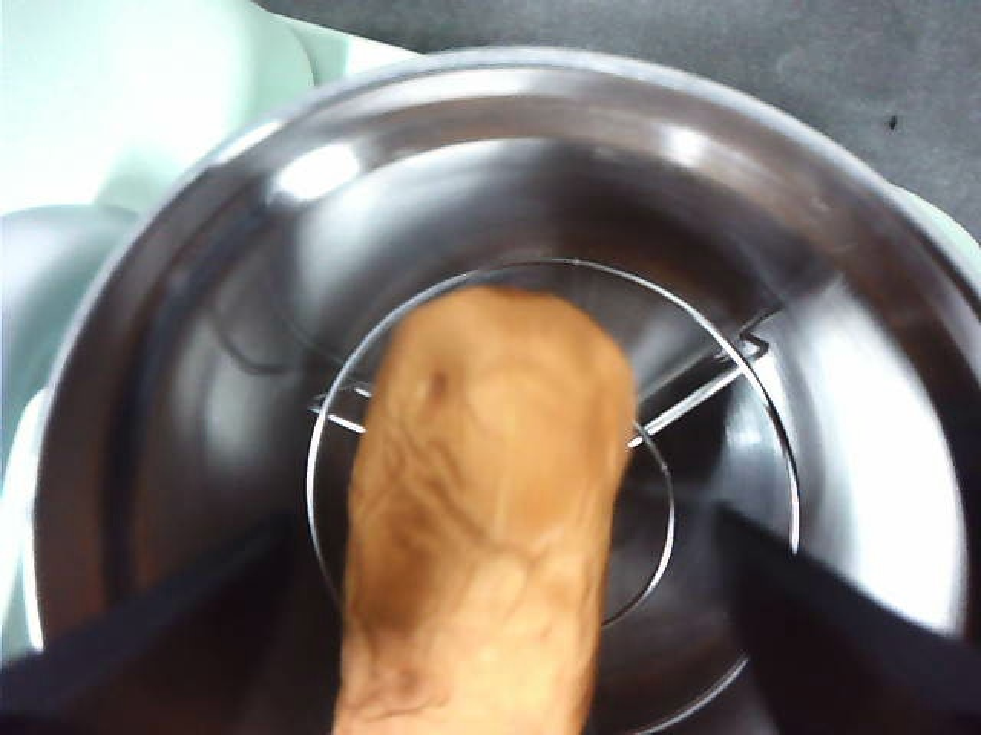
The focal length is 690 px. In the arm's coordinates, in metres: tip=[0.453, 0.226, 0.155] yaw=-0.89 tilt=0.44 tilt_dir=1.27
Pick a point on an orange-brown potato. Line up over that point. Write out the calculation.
Orange-brown potato: pixel (483, 504)
Going straight down, the gripper lands at: (508, 531)
Gap right in the image ≈ 0.001 m
Gap up in the image ≈ 0.009 m
Image right, in the arm's axes = (cos(yaw), sin(yaw)) = (cos(-0.89), sin(-0.89)) = (0.629, -0.777)
Image up, in the arm's axes = (-sin(yaw), cos(yaw)) = (0.777, 0.629)
Move = gap right × image right + gap up × image up = 0.001 × (0.629, -0.777) + 0.009 × (0.777, 0.629) = (0.008, 0.005) m
Goal = tip + move = (0.453, 0.226) + (0.008, 0.005) = (0.461, 0.231) m
Length of the move = √(0.008² + 0.005²) = 0.009 m
Lined up to begin with (within 0.02 m)? 0.009 < 0.02, so yes
